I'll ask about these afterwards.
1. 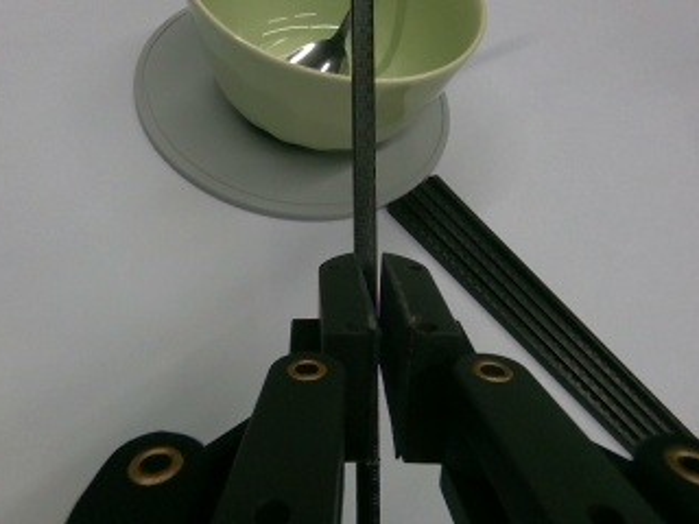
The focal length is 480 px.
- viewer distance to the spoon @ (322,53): 20.7 centimetres.
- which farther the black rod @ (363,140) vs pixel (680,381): Pixel (680,381).
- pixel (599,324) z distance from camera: 21.7 centimetres.
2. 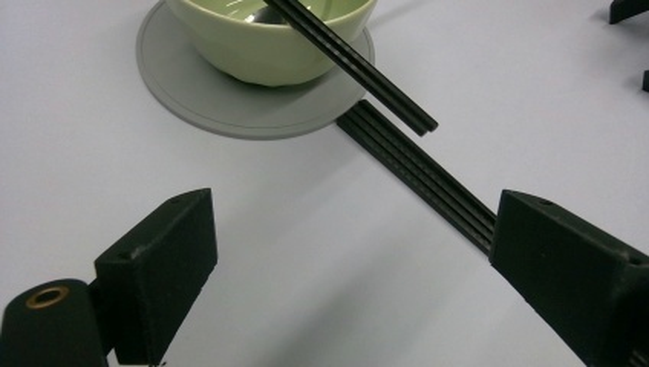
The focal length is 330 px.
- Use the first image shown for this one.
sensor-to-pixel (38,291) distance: 16.9 centimetres.
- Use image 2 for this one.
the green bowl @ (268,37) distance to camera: 14.7 centimetres.
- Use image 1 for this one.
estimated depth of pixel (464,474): 7.2 centimetres.
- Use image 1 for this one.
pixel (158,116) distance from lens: 21.4 centimetres.
